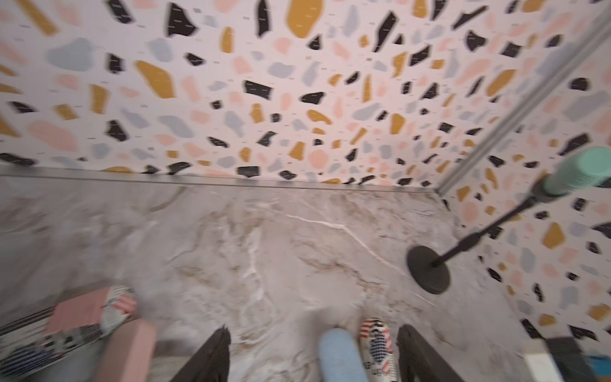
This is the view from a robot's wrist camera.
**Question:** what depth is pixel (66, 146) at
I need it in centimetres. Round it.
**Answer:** 43 cm, roughly.

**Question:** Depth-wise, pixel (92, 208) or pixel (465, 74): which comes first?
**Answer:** Pixel (92, 208).

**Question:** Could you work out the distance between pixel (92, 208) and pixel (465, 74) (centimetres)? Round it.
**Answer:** Somewhere around 77 cm.

